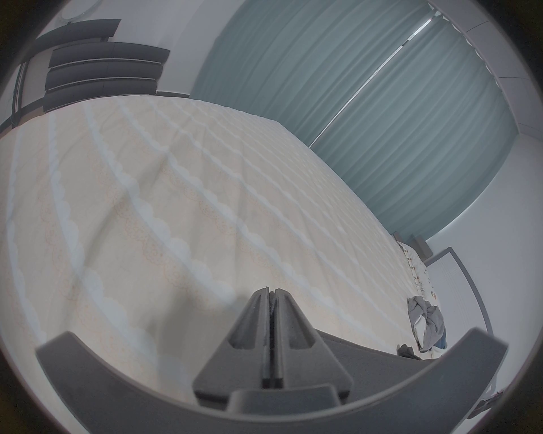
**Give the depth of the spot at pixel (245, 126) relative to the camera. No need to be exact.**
0.47 meters

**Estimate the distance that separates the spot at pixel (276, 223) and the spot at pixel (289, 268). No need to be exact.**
0.07 meters

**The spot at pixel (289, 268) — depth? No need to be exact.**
0.19 meters

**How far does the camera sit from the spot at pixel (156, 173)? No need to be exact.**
0.15 meters

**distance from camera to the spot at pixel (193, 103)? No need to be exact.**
0.36 meters

